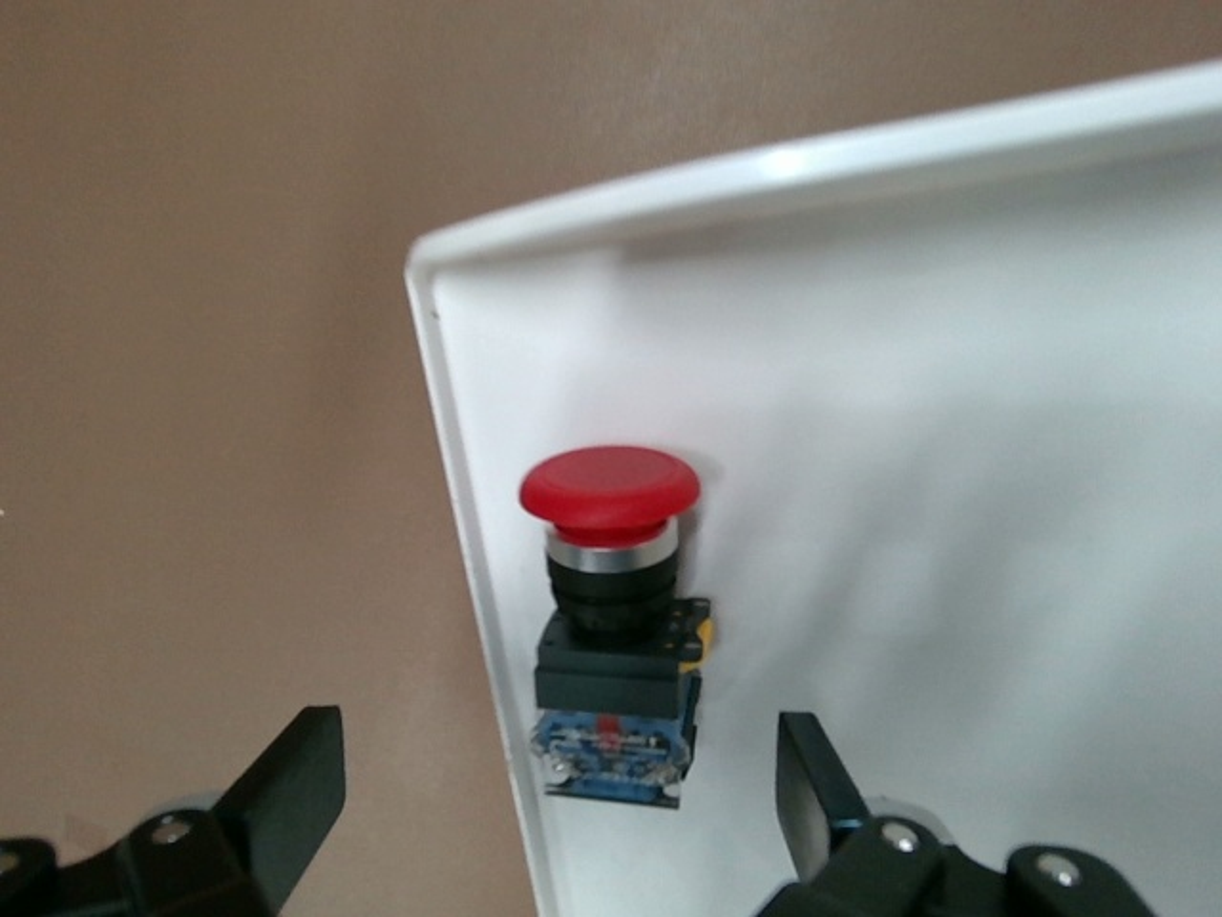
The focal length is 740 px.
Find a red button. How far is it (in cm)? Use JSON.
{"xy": [604, 495], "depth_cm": 17.0}
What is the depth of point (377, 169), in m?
0.313
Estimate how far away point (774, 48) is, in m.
0.273
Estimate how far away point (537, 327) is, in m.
0.194
